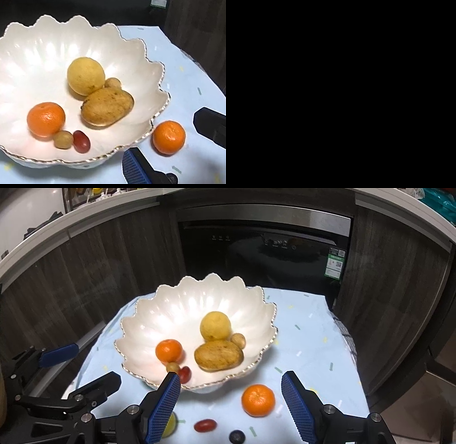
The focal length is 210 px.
<question>Give me the range from the camera to the scalloped bowl at x=13, y=68.
Options: 315 millimeters | 689 millimeters | 1506 millimeters | 3291 millimeters</question>
<answer>315 millimeters</answer>
<question>Does the spot at pixel x=16, y=138 fall at a range of less than 100 millimeters from the camera?
Options: Yes | No</question>
<answer>No</answer>
<question>Tell me which of the spot at pixel x=49, y=110 and the spot at pixel x=0, y=98 sits nearer to the lens.
Options: the spot at pixel x=0, y=98 | the spot at pixel x=49, y=110</question>
<answer>the spot at pixel x=49, y=110</answer>
<question>Range to the spot at pixel x=0, y=169?
Options: 30 millimeters | 111 millimeters | 215 millimeters | 58 millimeters</question>
<answer>215 millimeters</answer>
